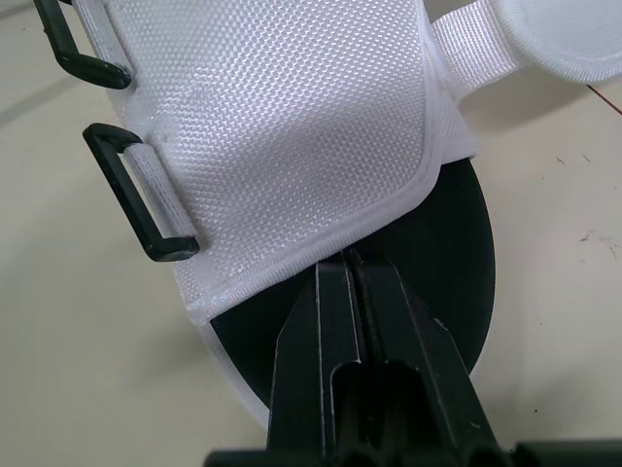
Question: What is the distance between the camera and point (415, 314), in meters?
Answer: Around 0.069 m.

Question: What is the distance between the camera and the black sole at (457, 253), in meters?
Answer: Around 0.102 m.

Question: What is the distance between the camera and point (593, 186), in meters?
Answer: Around 0.130 m.

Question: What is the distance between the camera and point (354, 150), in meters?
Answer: Around 0.094 m.

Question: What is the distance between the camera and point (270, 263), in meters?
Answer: Around 0.092 m.

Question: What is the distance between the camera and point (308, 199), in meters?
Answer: Around 0.093 m.

